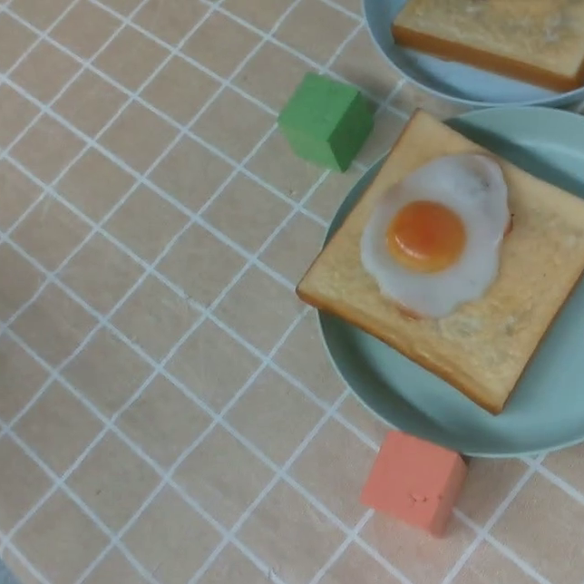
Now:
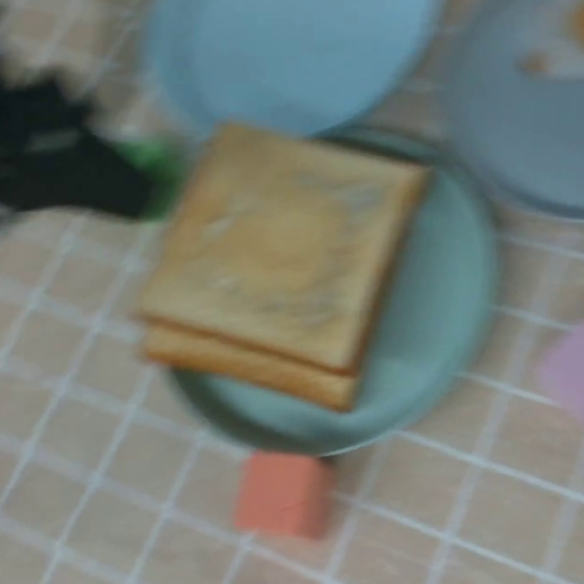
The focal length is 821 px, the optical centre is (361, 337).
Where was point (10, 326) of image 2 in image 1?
[169, 236]
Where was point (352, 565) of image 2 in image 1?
out of view
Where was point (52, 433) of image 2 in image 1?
[186, 357]
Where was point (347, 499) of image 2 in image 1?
[471, 520]
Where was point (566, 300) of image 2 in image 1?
out of view
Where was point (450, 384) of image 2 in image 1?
out of view
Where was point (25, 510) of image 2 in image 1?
[143, 427]
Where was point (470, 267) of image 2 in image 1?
out of view
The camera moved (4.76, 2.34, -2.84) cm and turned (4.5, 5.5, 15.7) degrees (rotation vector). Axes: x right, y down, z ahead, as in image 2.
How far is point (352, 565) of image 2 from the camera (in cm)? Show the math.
In image 1: out of view, so can't triangulate
Depth ≈ 40.4 cm
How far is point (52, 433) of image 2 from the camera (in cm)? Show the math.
In image 1: (186, 357)
Lens distortion: small
Without the rotation = (186, 357) rotated by (-4.5, -5.5, -15.7) degrees = (122, 482)
Disparity in x = 122 − 52 = 70 px
Pixels from centre = 122 − 361 = -239 px
Depth = (focal length × move right − pixels from centre × move ahead) ÷ disparity = (821 × 4.76 − (-239) × (-2.84)) ÷ 70 = (3907.96 − 678.76) ÷ 70 = 3229.2 ÷ 70 = 46.1 cm
